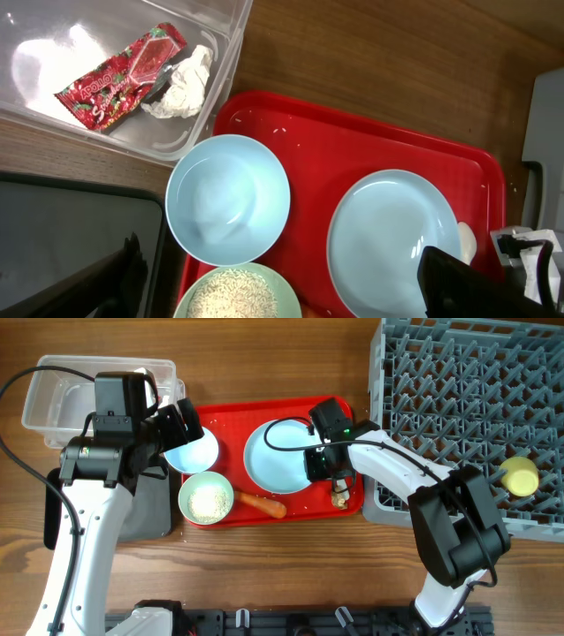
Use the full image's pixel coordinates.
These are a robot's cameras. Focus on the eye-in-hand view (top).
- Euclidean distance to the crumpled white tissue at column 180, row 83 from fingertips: 0.248 m
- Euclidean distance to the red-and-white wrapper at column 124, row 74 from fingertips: 0.281 m
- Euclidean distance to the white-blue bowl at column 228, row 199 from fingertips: 0.222 m
